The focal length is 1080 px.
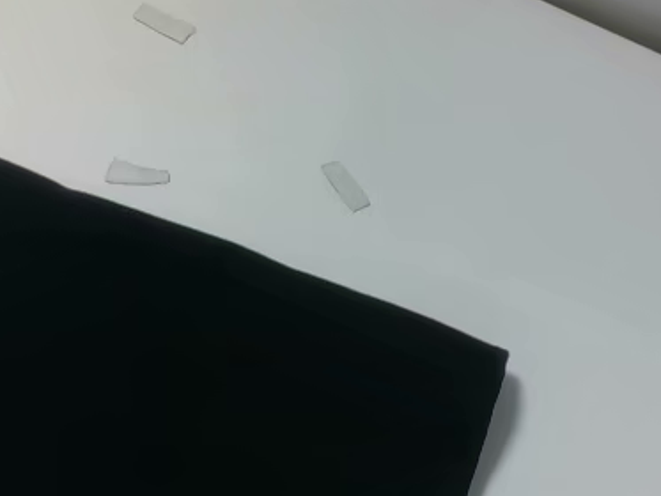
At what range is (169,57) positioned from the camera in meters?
0.584

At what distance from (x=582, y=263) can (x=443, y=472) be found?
146 mm

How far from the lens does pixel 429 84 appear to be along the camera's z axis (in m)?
0.600

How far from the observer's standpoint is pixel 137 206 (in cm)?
54.3

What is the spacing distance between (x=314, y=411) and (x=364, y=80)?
0.199 m

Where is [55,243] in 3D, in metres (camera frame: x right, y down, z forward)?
(-0.128, -0.002, 0.505)

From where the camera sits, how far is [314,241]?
1.798ft

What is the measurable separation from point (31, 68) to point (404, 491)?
0.952 feet

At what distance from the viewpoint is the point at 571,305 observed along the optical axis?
1.812ft

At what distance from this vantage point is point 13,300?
0.487 m

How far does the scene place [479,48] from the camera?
24.17 inches

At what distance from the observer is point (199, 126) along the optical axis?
1.865 feet

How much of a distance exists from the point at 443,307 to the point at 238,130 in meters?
0.142

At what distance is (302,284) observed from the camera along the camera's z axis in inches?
20.55

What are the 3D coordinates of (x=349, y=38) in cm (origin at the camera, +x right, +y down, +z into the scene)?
(1.1, -11.6, 60.5)

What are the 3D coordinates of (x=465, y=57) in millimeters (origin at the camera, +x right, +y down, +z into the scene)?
(75, -106, 610)

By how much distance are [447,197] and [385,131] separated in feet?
0.163

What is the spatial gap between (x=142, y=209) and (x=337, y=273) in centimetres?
10.2
